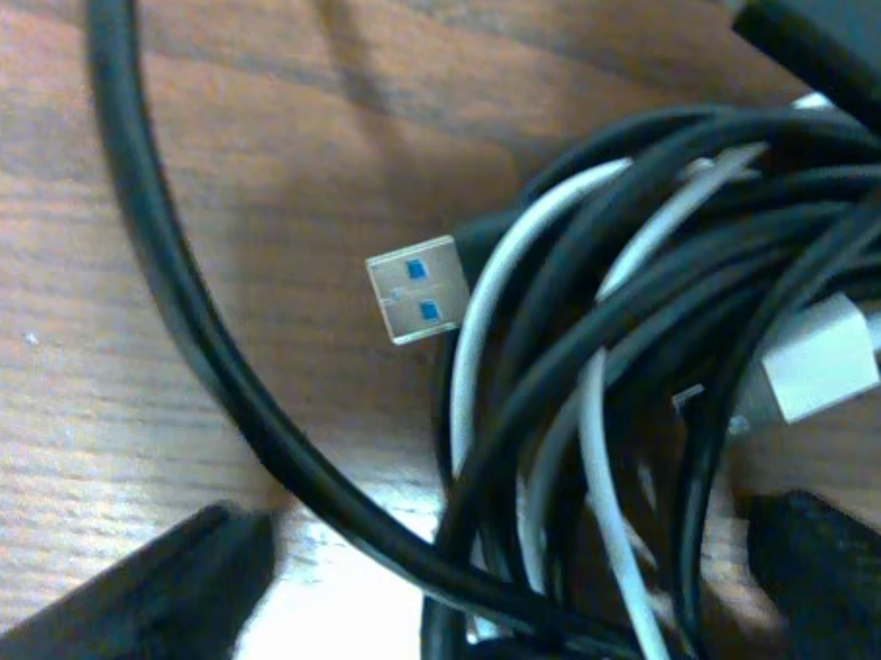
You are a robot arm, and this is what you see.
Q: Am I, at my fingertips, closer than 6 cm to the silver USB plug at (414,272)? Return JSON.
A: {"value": true}
